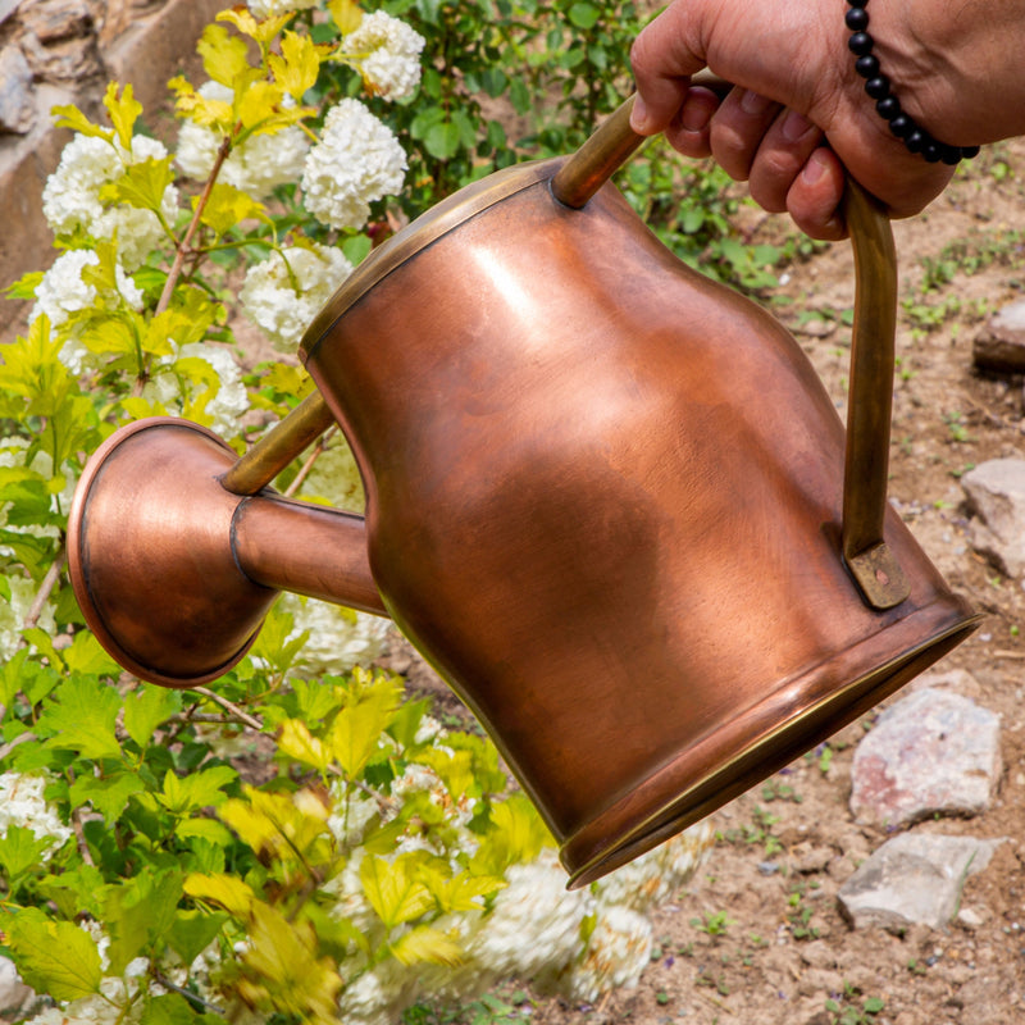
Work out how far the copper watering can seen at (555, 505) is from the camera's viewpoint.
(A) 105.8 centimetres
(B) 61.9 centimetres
(B)
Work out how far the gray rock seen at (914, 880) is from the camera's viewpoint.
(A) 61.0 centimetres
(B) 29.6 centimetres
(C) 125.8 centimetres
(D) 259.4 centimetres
(C)
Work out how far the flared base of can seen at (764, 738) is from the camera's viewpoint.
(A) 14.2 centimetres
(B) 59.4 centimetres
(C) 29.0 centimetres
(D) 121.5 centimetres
(B)
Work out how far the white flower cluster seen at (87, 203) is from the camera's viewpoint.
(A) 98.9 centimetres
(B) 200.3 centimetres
(A)
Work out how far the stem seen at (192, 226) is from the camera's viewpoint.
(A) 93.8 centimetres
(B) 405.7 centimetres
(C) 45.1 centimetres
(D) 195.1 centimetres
(A)
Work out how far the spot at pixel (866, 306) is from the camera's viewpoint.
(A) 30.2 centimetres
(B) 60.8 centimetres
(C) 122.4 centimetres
(B)
